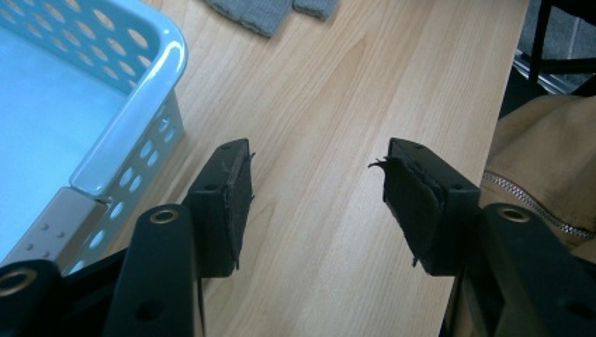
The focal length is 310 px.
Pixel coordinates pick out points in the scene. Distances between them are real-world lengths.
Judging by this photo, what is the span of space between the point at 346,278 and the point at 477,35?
0.229 meters

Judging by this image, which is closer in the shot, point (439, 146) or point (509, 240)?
point (509, 240)

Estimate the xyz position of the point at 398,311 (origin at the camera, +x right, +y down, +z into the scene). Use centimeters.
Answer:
(6.0, 8.5, 18.2)

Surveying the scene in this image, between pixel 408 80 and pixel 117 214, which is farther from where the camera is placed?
pixel 408 80

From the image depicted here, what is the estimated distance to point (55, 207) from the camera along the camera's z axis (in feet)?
0.285

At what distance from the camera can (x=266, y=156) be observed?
0.627 ft

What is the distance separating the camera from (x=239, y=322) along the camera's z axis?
16.4cm

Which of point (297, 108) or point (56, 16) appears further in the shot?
point (297, 108)

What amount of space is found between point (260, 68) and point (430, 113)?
0.419 ft

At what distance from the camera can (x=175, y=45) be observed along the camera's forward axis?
0.107m

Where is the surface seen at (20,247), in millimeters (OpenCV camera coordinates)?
(-75, 22, 82)

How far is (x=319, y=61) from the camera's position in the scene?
21.8cm

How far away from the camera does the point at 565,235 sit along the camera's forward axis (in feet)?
0.727

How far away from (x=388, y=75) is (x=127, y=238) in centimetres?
20.2

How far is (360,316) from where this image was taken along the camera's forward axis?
177 millimetres

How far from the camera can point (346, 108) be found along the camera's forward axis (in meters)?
0.212

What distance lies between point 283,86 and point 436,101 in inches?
4.58
